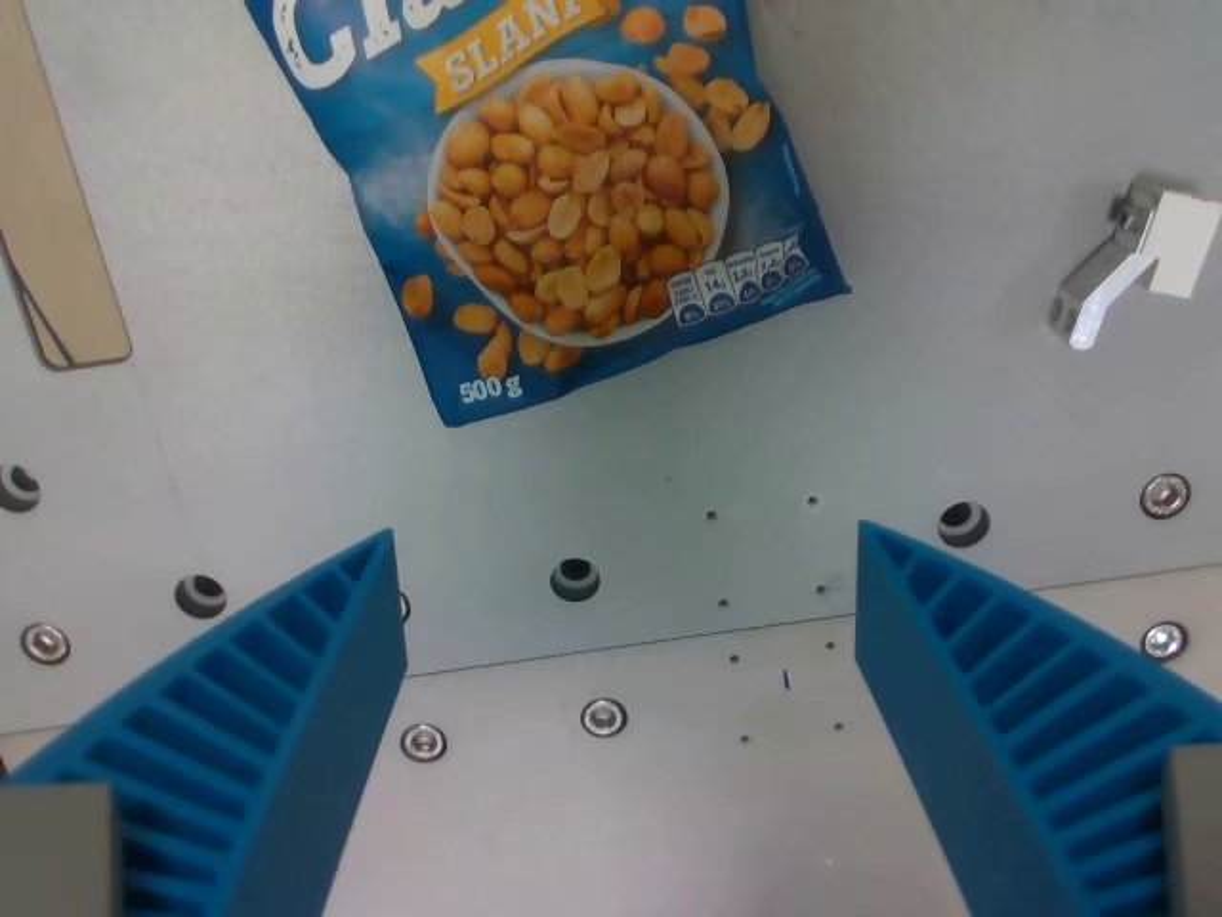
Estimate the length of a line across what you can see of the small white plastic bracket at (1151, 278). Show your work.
Actual span ≈ 3.2 cm
Edges: (1100, 245), (1180, 297)
Span in pixels = √((1180 - 1100)² + (297 - 245)²) = 95 px
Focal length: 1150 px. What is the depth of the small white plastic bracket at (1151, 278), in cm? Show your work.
Distance = focal length · actual span / span in pixels = 1150 · 3.2 / 95 = 38.7 cm
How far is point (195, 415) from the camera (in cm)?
43.4
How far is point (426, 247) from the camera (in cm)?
37.3
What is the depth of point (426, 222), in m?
0.367
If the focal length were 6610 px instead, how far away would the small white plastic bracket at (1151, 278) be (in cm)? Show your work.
Distance = focal length · actual span / span in pixels = 6610 · 3.2 / 95 = 222.7 cm
